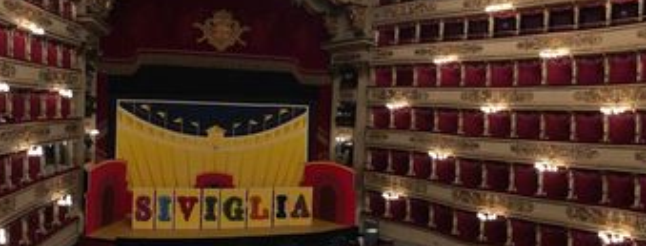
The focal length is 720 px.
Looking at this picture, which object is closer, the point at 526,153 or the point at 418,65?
the point at 526,153

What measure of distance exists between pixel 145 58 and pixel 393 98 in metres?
9.03

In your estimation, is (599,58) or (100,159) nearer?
(599,58)

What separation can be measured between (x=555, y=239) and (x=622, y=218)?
2.68 metres

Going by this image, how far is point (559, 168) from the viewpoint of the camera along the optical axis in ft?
68.7

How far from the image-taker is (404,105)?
26.1 metres

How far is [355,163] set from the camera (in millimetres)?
27512

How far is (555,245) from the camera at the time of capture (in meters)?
20.9

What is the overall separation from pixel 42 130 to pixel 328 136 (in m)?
12.1

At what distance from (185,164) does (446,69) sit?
9.90 metres

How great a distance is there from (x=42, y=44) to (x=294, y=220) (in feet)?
33.0

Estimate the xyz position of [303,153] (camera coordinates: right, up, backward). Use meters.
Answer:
(-0.73, -1.16, -27.86)

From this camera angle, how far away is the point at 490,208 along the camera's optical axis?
22.7m

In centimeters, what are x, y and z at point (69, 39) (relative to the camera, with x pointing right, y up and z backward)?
(-739, 246, -2085)

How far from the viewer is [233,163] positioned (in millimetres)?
26625

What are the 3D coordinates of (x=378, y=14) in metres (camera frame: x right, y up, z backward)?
(2.10, 4.12, -26.85)

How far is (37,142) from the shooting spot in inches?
720

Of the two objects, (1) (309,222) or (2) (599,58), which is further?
(1) (309,222)

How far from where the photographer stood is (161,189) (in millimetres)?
22645

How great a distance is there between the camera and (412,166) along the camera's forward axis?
86.1ft

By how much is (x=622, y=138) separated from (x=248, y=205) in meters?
11.6
